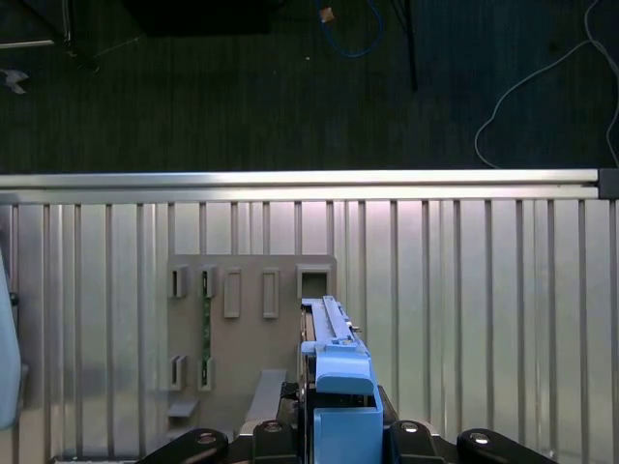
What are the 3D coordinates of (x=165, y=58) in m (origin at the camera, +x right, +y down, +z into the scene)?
(-0.501, -0.621, 1.320)

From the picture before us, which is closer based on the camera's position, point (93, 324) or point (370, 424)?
point (370, 424)

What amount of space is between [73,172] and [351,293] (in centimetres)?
124.3

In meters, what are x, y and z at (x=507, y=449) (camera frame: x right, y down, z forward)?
(0.050, 0.054, 0.096)

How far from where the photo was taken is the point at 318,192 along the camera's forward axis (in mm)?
479

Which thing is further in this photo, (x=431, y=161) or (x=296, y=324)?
(x=431, y=161)

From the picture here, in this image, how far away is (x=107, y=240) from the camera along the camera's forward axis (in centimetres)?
47.8

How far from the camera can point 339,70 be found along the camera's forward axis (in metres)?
1.324

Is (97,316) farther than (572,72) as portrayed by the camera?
No

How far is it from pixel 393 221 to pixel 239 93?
102.6cm

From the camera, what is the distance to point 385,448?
111 mm

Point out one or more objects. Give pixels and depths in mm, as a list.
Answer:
- disk (338, 378): 108 mm
- grey stand (251, 320): 467 mm

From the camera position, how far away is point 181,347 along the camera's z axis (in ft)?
1.535

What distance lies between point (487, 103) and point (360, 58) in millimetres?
476

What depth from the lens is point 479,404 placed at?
0.479m

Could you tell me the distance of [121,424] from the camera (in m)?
0.477

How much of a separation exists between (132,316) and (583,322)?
0.571m

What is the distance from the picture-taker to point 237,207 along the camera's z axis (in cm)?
47.9
